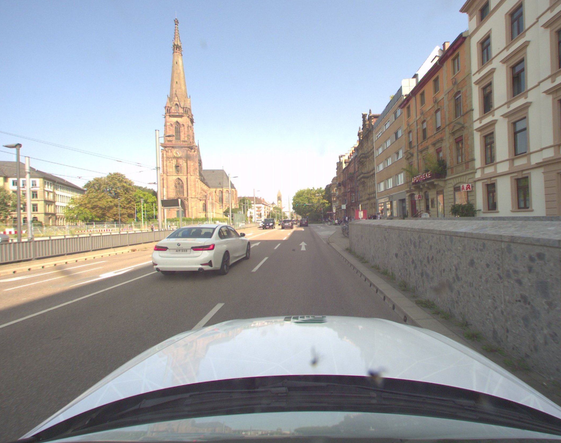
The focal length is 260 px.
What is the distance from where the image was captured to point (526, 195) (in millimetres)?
14277

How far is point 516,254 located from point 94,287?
8146 millimetres

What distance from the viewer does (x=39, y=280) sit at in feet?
28.3

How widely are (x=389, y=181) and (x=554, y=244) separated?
40.7 meters

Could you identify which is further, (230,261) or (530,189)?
(530,189)

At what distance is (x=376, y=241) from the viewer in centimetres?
718

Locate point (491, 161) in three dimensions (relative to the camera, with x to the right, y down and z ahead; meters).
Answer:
(15.38, -4.29, 17.50)

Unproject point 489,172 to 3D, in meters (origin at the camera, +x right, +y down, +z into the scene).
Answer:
(14.85, -3.44, 17.04)

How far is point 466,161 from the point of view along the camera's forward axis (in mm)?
19141

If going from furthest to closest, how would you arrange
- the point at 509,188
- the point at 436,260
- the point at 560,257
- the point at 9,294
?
the point at 509,188 → the point at 9,294 → the point at 436,260 → the point at 560,257

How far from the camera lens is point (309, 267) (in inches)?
334

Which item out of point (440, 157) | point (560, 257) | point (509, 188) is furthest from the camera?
point (440, 157)

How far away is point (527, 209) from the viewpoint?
1397cm

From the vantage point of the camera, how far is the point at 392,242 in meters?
5.85

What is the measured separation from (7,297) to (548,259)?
9.64 meters

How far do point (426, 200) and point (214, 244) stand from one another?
2659 cm

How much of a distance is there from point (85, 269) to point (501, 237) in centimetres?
1247

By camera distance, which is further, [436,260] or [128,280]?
[128,280]

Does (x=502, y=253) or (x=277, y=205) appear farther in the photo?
(x=277, y=205)

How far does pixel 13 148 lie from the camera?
11333mm

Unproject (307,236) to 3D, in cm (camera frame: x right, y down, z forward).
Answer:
(260, 133, 2382)

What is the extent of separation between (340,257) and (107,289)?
7556mm

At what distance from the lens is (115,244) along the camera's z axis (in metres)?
16.3
